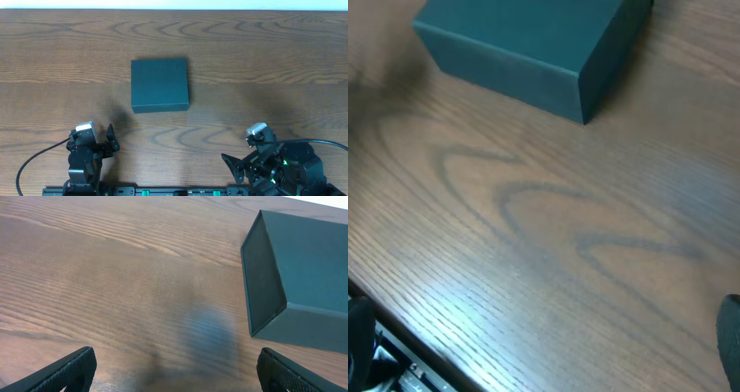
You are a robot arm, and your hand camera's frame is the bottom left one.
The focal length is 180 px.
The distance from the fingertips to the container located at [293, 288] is 15.8 centimetres.
